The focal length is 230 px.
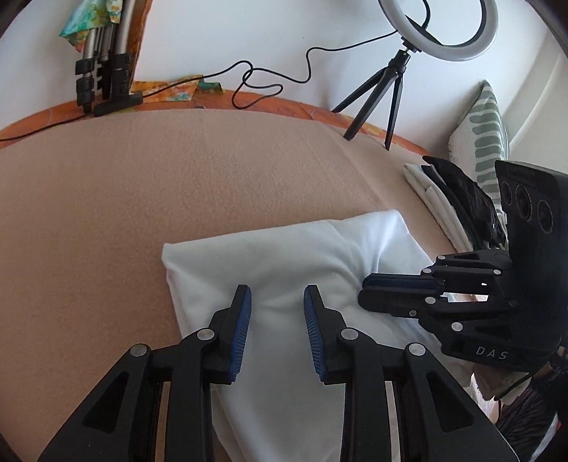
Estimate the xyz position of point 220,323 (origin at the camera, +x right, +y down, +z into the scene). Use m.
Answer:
(-0.026, 0.038, 0.085)

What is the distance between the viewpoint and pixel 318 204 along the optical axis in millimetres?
207

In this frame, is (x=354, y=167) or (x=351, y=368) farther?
(x=354, y=167)

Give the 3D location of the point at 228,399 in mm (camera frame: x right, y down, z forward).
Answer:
(-26, 79, 83)

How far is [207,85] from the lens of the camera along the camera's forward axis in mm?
273

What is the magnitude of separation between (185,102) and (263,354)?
1.012 feet

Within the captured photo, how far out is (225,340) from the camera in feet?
0.241

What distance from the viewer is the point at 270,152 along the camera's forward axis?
0.232 metres

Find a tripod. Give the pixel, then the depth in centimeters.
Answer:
(377, 95), 30.6 centimeters

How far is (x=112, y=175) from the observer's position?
14.3cm

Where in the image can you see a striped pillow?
(483,136)

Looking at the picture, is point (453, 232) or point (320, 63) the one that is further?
point (320, 63)

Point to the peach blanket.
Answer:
(135, 209)

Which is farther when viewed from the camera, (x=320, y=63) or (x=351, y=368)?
(x=320, y=63)

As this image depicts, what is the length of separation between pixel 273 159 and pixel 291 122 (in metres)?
0.115

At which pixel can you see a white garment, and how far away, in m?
(282,253), 0.132 m

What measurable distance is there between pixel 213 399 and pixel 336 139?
1.138 feet

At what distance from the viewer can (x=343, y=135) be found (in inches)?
13.67

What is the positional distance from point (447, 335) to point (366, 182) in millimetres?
220

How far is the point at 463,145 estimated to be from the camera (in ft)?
1.881

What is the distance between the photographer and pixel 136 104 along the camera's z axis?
205 millimetres
